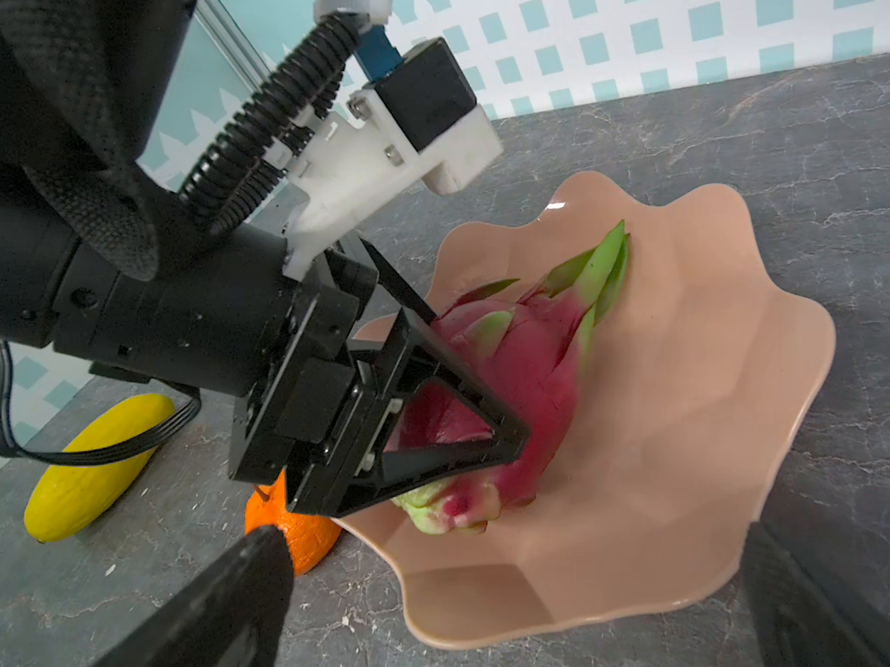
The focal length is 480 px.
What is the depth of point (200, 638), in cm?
7.1
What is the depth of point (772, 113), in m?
0.40
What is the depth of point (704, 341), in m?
0.25
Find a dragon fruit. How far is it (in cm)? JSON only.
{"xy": [521, 341], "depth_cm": 22.3}
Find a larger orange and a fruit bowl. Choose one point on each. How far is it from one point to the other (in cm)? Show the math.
Larger orange: pixel (311, 533), depth ≈ 27.1 cm
Fruit bowl: pixel (710, 359), depth ≈ 24.7 cm
Difference in the image plane ≈ 23.7 cm
Depth difference = 27.1 - 24.7 = 2.4 cm
Straight-line distance = sqrt(difference in the image plane^2 + depth difference^2) = sqrt(23.7^2 + 2.4^2) = 23.8 cm
